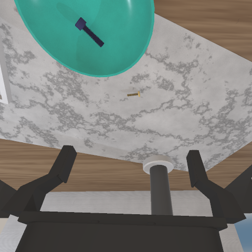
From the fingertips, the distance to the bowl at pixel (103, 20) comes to 165mm.
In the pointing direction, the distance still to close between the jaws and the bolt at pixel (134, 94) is 143mm.
